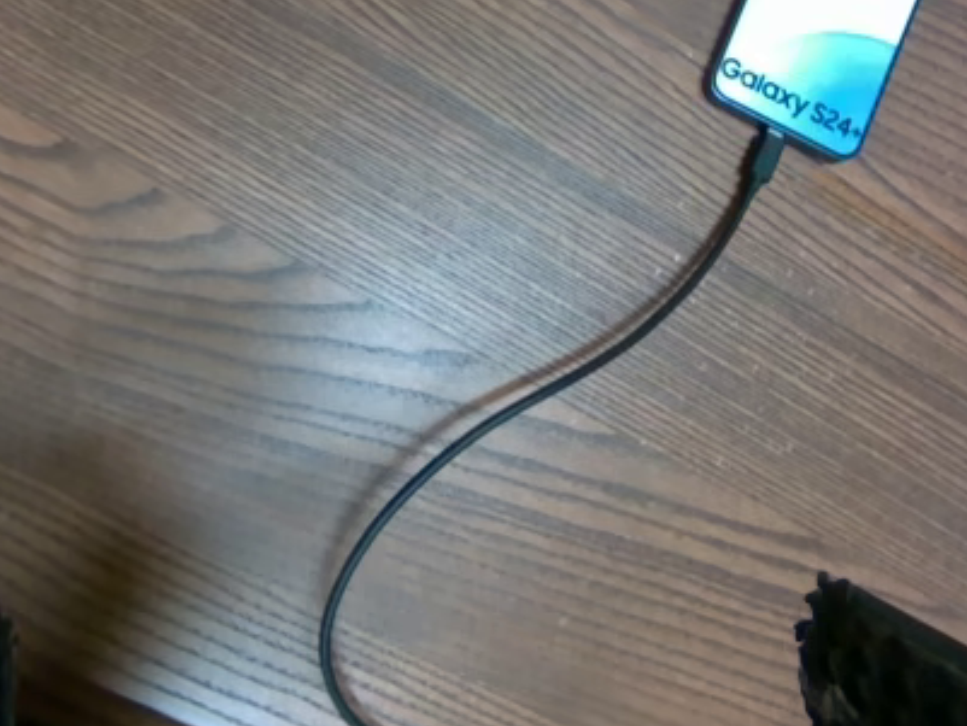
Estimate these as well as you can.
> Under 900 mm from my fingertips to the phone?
yes
